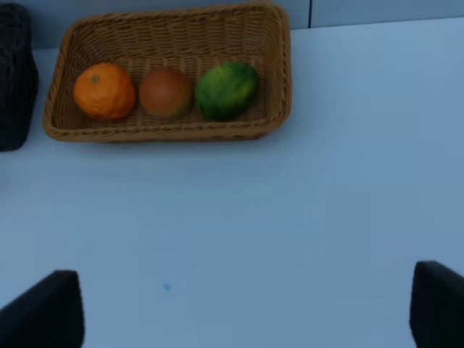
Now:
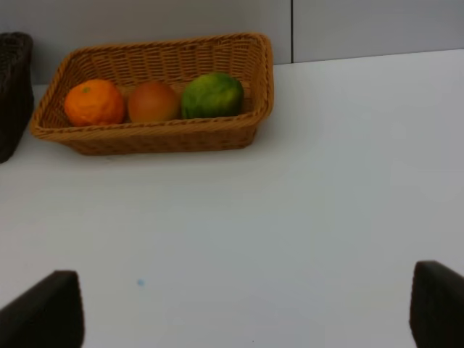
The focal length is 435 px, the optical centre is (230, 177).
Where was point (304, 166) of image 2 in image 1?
[320, 163]
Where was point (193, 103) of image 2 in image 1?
[207, 100]
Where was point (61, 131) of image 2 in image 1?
[76, 133]
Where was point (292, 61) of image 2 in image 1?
[309, 26]
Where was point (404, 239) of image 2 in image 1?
[413, 250]
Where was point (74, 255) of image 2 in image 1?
[102, 257]
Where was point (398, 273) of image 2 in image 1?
[405, 287]
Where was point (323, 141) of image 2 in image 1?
[340, 134]
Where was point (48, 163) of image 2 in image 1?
[64, 151]
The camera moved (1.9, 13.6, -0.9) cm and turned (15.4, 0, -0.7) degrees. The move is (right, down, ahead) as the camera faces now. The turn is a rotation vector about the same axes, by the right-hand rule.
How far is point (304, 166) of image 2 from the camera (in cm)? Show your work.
Match in image 1: (320, 163)
Lens distortion: small
Without the rotation = (320, 163) rotated by (-15.4, 0, 0.7) degrees = (322, 283)
Disparity in y = 283 − 166 = 117 px
Pixels from centre = 283 − 177 = 106 px
Depth = (focal length × move down − pixels from centre × move ahead) / disparity = (435 × 13.6 − 106 × (-0.9)) / 117 = (5916 − (-95.4)) / 117 = 6011.4 / 117 = 51.4 cm
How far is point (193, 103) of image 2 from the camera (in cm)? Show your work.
Match in image 1: (207, 100)
Lens distortion: small
Without the rotation = (207, 100) rotated by (-15.4, 0, 0.7) degrees = (207, 218)
Disparity in y = 218 − 103 = 115 px
Pixels from centre = 218 − 177 = 41 px
Depth = (focal length × move down − pixels from centre × move ahead) / disparity = (435 × 13.6 − 41 × (-0.9)) / 115 = (5916 − (-36.9)) / 115 = 5952.9 / 115 = 51.8 cm
